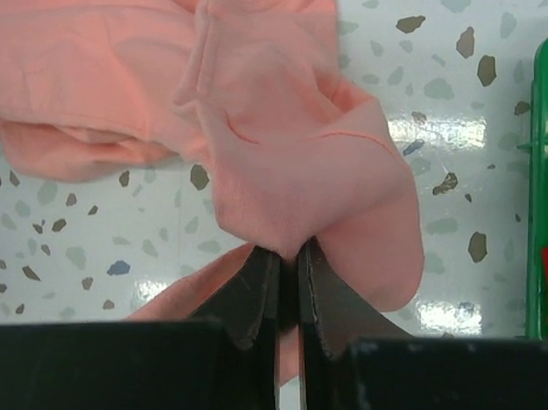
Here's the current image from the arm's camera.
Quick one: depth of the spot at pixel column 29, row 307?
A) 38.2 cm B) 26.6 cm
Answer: A) 38.2 cm
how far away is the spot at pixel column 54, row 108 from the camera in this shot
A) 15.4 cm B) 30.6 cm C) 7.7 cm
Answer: B) 30.6 cm
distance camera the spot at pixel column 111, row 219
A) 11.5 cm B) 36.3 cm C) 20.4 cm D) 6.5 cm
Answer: B) 36.3 cm
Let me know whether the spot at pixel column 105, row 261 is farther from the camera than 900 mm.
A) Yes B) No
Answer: B) No
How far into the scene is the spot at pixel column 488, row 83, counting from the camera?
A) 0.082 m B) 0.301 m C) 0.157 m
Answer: B) 0.301 m
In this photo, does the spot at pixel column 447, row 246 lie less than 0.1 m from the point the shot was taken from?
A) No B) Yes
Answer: A) No
